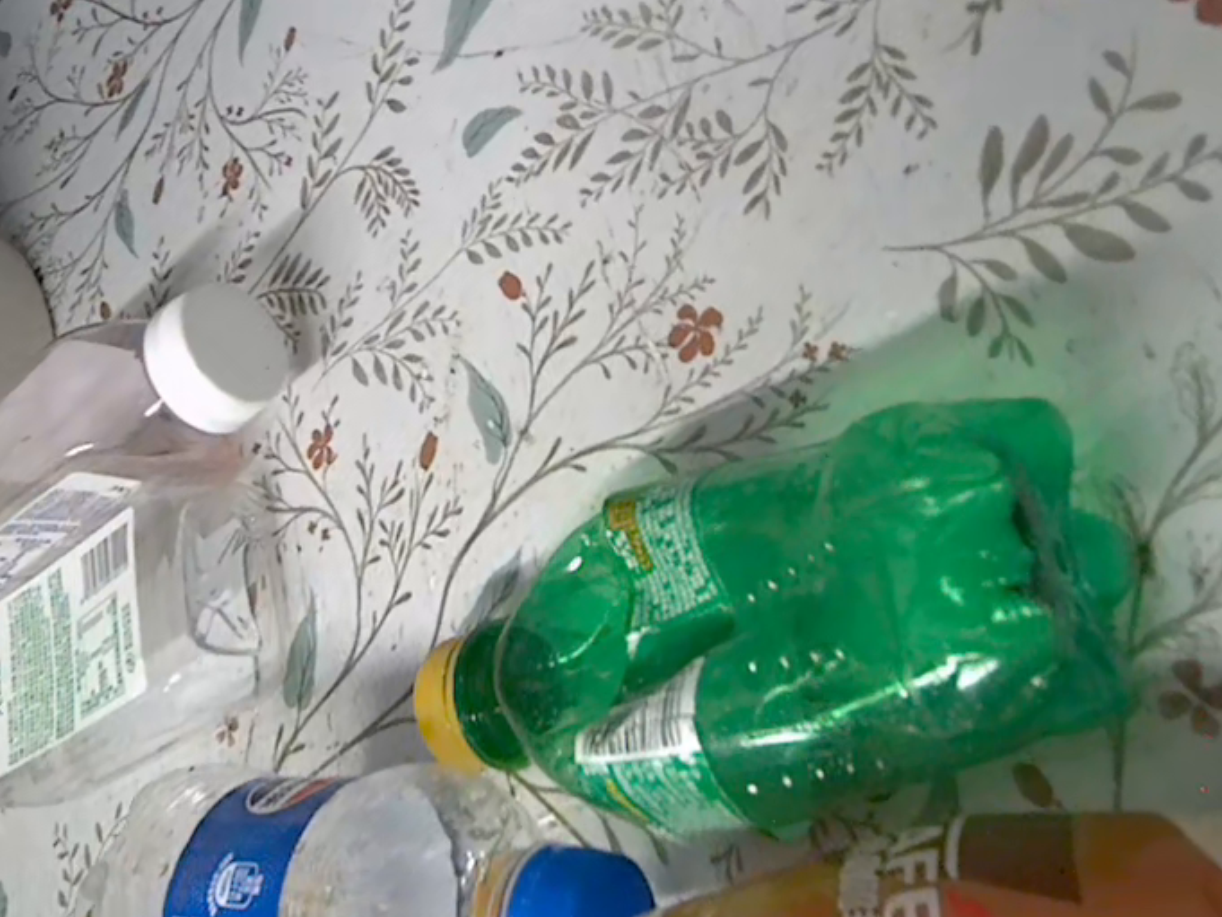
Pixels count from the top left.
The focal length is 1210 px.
Prompt: The green bottle at (819,628) length? Measure in meters. Digits only.
Response: 0.155

